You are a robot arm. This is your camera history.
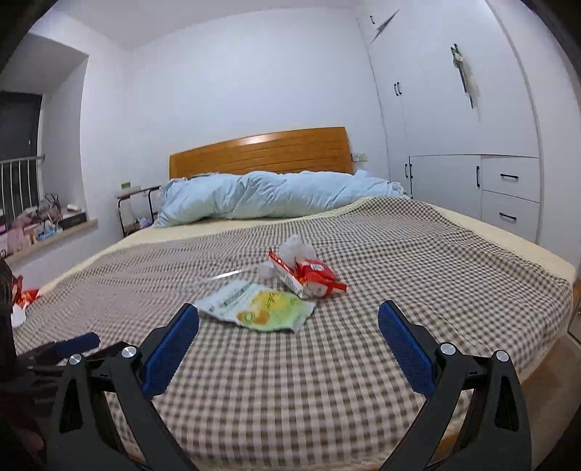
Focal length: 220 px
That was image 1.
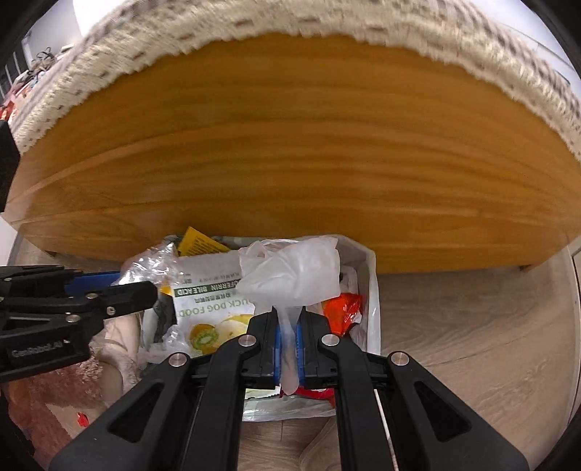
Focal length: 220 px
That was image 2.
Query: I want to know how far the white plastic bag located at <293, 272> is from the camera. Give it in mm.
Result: 109 millimeters.
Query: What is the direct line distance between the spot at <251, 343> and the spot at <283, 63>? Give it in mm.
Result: 128 millimeters.
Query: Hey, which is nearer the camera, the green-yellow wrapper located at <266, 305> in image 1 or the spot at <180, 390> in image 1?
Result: The spot at <180, 390> in image 1.
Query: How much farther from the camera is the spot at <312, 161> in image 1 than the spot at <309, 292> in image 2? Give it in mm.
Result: 1864 millimeters.
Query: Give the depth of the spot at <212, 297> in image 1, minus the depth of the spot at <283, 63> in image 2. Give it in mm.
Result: 263 millimeters.
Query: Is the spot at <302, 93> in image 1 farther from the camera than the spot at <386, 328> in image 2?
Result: Yes.
